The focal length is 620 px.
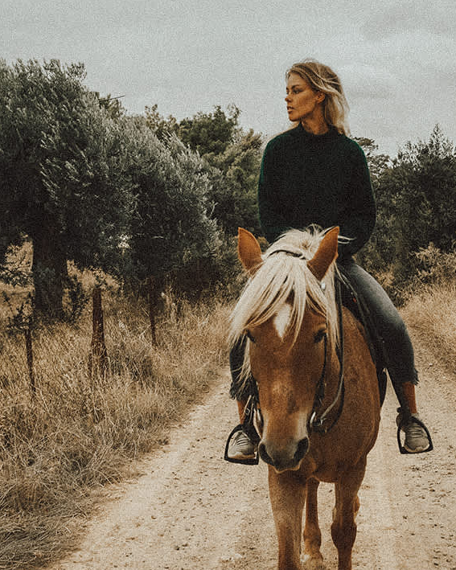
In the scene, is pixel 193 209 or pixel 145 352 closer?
pixel 145 352

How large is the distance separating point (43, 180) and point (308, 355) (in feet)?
39.9

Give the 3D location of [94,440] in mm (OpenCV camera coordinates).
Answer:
(-1339, 1573, 6425)

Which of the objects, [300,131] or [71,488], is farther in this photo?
[71,488]

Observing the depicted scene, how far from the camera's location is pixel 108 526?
16.1 feet

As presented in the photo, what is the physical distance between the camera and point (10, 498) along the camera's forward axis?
4.93 metres

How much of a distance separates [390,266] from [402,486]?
15159 millimetres

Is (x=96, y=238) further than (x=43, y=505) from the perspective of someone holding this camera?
Yes

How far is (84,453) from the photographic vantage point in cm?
609

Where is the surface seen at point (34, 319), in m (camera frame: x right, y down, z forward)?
(-4.03, 0.72, 13.42)

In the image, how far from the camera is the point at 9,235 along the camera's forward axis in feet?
45.5

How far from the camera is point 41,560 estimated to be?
4.34 metres

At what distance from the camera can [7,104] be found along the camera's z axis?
1365 centimetres

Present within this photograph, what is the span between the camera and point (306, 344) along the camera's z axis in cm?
245

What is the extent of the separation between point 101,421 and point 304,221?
410 cm

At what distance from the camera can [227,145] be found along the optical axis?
23.4 metres

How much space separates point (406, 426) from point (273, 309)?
203 centimetres

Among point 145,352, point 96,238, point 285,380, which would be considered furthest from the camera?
point 96,238

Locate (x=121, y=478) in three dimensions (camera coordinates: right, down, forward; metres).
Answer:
(-0.97, 1.80, 5.86)

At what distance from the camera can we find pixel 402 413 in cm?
404

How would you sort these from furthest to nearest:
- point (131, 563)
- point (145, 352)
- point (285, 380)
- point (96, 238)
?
point (96, 238)
point (145, 352)
point (131, 563)
point (285, 380)

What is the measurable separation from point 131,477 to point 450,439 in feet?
11.3

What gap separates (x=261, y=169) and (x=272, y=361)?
66.1 inches
